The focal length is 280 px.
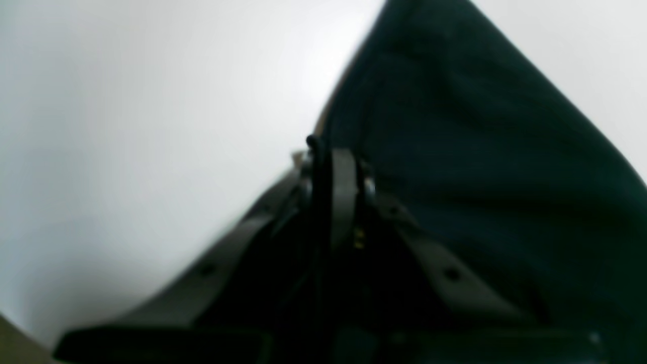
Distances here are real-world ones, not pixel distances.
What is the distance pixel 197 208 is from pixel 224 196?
12 mm

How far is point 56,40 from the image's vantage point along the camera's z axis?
10.6 cm

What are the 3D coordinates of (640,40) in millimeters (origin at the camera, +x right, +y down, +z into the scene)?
(191, -88, 162)

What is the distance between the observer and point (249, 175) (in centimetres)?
12.2

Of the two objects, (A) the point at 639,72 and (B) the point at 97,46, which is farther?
(A) the point at 639,72

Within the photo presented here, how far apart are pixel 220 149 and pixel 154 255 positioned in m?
0.05

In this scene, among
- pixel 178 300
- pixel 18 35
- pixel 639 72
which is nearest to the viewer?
pixel 178 300

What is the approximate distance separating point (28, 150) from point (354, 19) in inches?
5.75

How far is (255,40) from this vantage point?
0.394 ft

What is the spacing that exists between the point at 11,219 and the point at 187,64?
92mm

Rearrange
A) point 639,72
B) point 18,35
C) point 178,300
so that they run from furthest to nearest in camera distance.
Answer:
point 639,72
point 18,35
point 178,300

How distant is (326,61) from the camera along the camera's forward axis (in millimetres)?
127

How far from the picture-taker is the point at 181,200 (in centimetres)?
11.7

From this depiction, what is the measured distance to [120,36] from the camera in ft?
0.36

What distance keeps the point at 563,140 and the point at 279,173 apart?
15.6 cm

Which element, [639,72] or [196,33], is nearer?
[196,33]

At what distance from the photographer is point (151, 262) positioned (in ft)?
0.38

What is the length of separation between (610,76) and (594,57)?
1.5 cm

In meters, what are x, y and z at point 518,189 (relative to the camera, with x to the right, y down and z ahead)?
(0.104, 0.002, 0.151)

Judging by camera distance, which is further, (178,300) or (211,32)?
(211,32)

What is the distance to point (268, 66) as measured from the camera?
122 mm

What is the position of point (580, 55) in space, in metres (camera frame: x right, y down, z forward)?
(0.143, -0.074, 0.154)

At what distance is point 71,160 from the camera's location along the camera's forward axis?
0.11 meters
